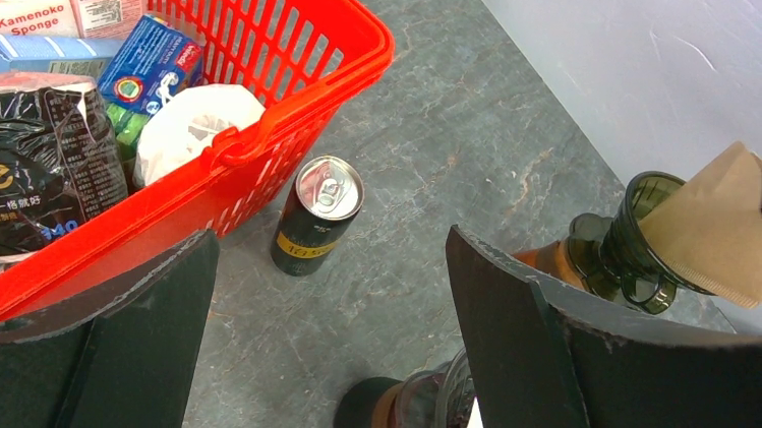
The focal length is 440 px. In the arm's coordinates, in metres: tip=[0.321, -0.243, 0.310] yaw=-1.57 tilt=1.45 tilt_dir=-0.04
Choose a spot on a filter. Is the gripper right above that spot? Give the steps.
Filter: at (709, 220)
Spot straight below the gripper: (244, 376)
Gap right in the picture ≈ 0.279 m
Gap up in the picture ≈ 0.073 m
Picture right, in the arm's axes = (cos(yaw), sin(yaw)) = (cos(-1.57), sin(-1.57)) = (0.001, -1.000)
Picture up, in the arm's axes = (-sin(yaw), cos(yaw)) = (1.000, 0.001)
Move = gap right * picture right + gap up * picture up = 0.279 * (0.001, -1.000) + 0.073 * (1.000, 0.001) = (0.073, -0.279) m
New position = tip + move = (0.321, -0.243) + (0.073, -0.279) = (0.394, -0.522) m
Length of the move = sqrt(0.073^2 + (-0.279)^2) = 0.288 m
Lined up (within 0.02 m)? 0.288 >= 0.02, so no
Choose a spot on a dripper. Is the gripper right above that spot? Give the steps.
Dripper: at (638, 245)
Spot straight below the gripper: (244, 376)
Gap right in the picture ≈ 0.268 m
Gap up in the picture ≈ 0.073 m
Picture right, in the arm's axes = (cos(yaw), sin(yaw)) = (cos(-1.57), sin(-1.57)) = (0.001, -1.000)
Picture up, in the arm's axes = (-sin(yaw), cos(yaw)) = (1.000, 0.001)
Move = gap right * picture right + gap up * picture up = 0.268 * (0.001, -1.000) + 0.073 * (1.000, 0.001) = (0.073, -0.268) m
New position = tip + move = (0.321, -0.243) + (0.073, -0.268) = (0.394, -0.511) m
Length of the move = sqrt(0.073^2 + (-0.268)^2) = 0.278 m
Lined up (within 0.02 m)? 0.278 >= 0.02, so no
